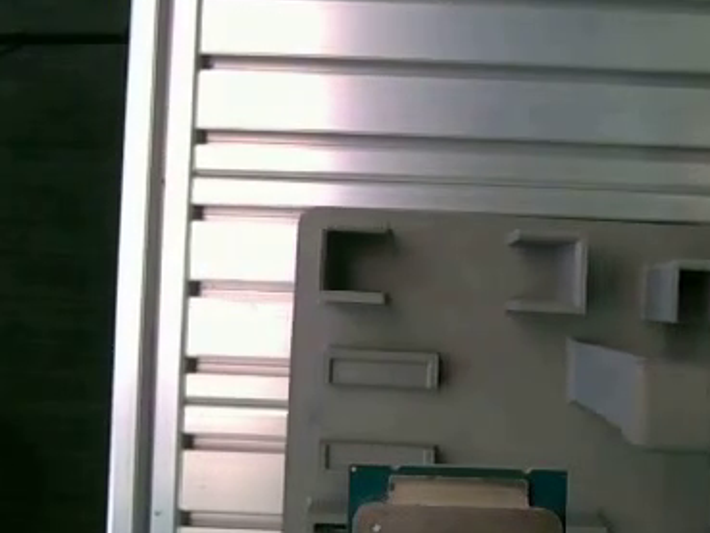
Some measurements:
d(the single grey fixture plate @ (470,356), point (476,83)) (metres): 0.143
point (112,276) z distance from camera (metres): 1.267
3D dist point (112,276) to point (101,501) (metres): 0.362
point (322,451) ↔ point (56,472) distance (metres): 1.021
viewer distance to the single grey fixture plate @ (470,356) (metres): 0.387
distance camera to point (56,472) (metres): 1.256
